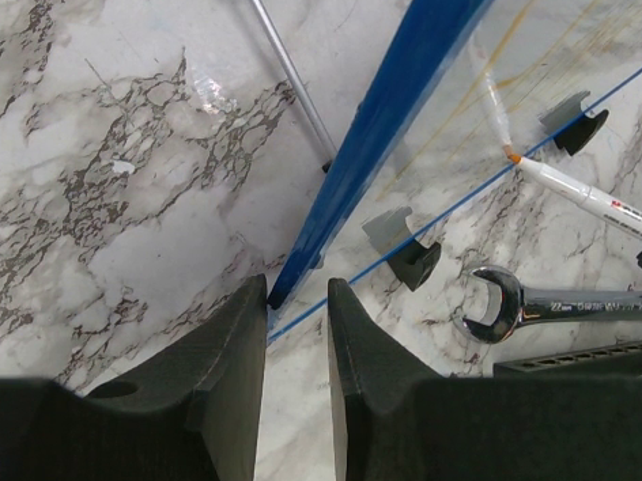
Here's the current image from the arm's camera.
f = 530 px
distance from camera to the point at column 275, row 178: 24 cm
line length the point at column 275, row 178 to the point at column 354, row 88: 6 cm
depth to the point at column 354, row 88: 26 cm
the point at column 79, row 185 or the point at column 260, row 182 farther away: The point at column 260, row 182
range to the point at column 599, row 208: 21 cm
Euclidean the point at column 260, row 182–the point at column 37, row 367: 11 cm
